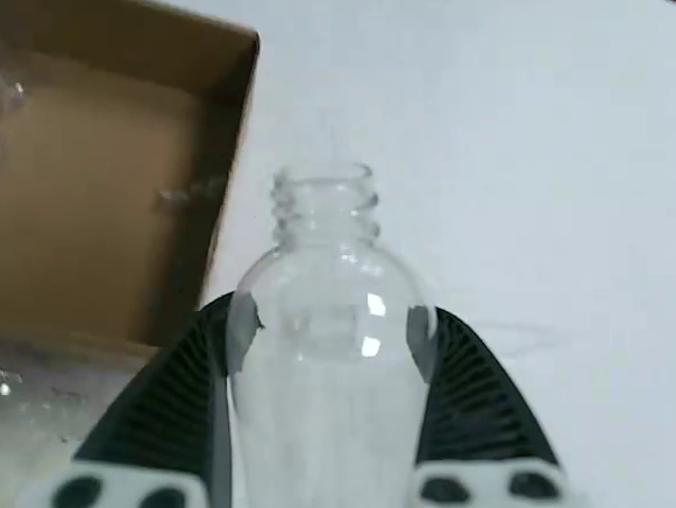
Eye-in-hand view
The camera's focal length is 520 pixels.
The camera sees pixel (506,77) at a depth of 35.1 cm.
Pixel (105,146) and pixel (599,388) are 28.7 cm apart.
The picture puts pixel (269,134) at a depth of 29.8 cm.
